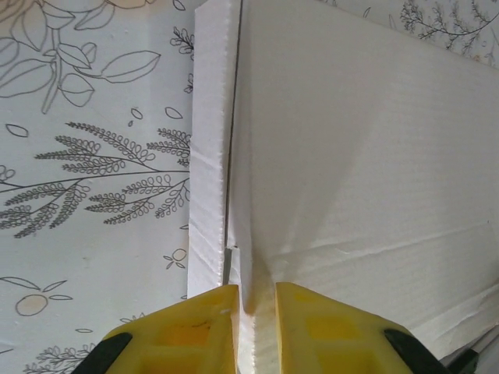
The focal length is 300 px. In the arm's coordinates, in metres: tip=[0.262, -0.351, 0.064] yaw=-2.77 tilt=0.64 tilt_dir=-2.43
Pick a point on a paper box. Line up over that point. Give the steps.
Paper box: at (351, 156)
Where the gripper would land: (236, 280)
Gap right in the image ≈ 0.065 m
Gap up in the image ≈ 0.036 m
Image right, in the arm's axes = (cos(yaw), sin(yaw)) = (cos(-2.77), sin(-2.77)) = (-0.932, -0.363)
Image up, in the arm's axes = (-sin(yaw), cos(yaw)) = (0.363, -0.932)
Move = gap right × image right + gap up × image up = 0.065 × (-0.932, -0.363) + 0.036 × (0.363, -0.932) = (-0.048, -0.057) m
Goal = tip + move = (0.262, -0.351) + (-0.048, -0.057) = (0.214, -0.408) m
Length of the move = √((-0.048)² + (-0.057)²) = 0.075 m
Lined up already (within 0.02 m)? 0.075 ≥ 0.02, so no
